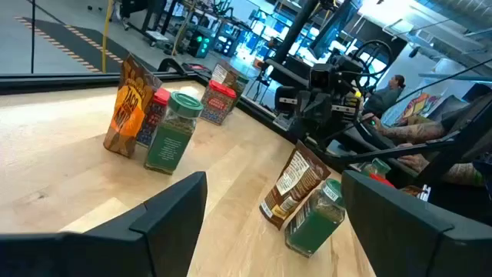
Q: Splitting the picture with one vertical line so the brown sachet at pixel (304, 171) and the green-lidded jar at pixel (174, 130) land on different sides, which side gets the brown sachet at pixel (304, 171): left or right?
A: right
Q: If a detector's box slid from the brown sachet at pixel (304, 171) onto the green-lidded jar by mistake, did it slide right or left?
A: left
